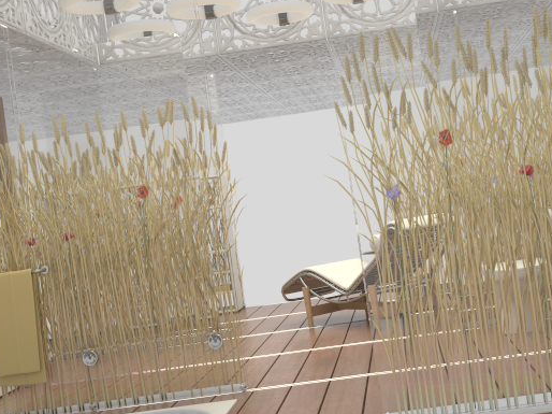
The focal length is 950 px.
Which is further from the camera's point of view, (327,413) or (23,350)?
(23,350)

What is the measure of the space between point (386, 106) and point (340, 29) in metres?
0.39

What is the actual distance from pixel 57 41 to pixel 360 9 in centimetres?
220

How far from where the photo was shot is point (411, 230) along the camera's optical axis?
13.5 ft

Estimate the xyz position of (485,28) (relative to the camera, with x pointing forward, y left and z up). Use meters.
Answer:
(4.08, -0.91, 0.78)

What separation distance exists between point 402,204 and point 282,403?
4.91 ft

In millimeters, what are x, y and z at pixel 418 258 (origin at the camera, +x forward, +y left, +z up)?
(4128, -620, -225)

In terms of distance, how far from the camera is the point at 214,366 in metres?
5.51

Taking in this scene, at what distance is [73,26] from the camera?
5.60 m

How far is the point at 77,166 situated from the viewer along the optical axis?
18.4 ft

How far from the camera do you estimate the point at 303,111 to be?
58.0ft

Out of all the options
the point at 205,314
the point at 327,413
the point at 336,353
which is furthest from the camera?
the point at 336,353

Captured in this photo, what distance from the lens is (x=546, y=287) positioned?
4059 millimetres

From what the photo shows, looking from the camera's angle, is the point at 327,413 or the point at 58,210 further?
the point at 58,210

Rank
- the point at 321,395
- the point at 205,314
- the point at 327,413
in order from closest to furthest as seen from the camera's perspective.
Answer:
the point at 327,413 < the point at 321,395 < the point at 205,314

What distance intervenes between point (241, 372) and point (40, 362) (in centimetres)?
115

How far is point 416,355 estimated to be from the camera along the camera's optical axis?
13.6 ft

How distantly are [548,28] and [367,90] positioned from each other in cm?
83

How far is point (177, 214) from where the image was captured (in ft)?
18.2

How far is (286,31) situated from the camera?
10533 millimetres

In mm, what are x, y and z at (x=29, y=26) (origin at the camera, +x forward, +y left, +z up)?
(5630, 1427, 1050)

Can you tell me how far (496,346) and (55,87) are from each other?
3.00 meters

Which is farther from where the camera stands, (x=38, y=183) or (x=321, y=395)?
(x=38, y=183)
